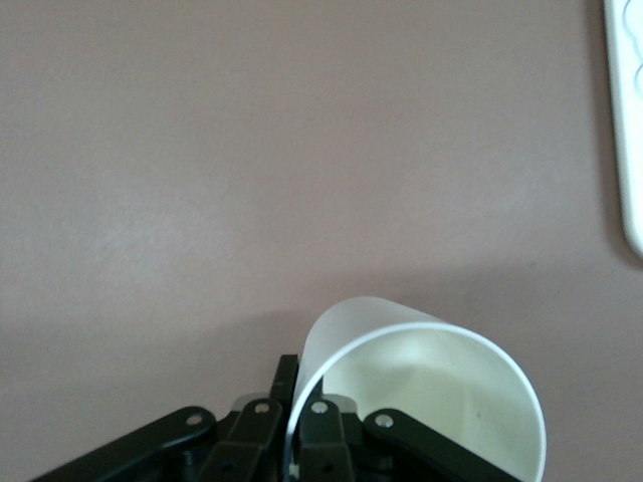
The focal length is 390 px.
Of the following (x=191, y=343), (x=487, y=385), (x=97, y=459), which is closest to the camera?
(x=97, y=459)

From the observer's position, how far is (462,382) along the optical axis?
0.17 meters

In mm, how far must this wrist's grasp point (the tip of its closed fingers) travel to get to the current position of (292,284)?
98

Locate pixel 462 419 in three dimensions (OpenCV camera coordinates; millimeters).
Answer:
(59, 74, 166)

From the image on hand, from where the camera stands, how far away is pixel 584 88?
0.28 m

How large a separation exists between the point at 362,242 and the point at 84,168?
0.19 m

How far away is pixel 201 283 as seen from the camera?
25.1 cm

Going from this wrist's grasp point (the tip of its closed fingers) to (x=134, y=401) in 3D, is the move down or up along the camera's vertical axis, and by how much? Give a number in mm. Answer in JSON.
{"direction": "down", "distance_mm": 36}

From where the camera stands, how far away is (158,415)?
24.5 cm

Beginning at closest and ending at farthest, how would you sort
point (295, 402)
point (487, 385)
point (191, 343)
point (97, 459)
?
1. point (97, 459)
2. point (295, 402)
3. point (487, 385)
4. point (191, 343)

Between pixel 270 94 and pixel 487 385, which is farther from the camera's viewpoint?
pixel 270 94

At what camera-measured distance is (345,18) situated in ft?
0.87

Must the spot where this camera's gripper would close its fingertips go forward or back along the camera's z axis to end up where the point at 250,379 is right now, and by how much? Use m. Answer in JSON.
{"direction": "forward", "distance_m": 0.085}

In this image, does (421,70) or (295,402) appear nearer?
(295,402)

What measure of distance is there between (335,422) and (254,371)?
0.15m

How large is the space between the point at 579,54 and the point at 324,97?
187 millimetres

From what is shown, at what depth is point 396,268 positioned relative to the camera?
0.852 feet

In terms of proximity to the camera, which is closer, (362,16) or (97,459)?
(97,459)

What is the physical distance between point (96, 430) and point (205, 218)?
0.15 metres

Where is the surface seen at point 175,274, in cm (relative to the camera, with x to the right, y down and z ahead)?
(-9.6, 1.9, 25.0)

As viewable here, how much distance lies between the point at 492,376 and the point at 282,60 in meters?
0.23

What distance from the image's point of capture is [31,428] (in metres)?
0.24

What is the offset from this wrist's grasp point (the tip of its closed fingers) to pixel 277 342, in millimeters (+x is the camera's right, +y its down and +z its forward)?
(-20, 1, 88)

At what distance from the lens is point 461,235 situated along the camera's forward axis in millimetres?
264

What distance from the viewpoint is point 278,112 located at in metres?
0.26

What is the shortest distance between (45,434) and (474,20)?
0.39 metres

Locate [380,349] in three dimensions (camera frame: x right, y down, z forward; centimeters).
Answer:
(2.8, 5.3, 19.7)
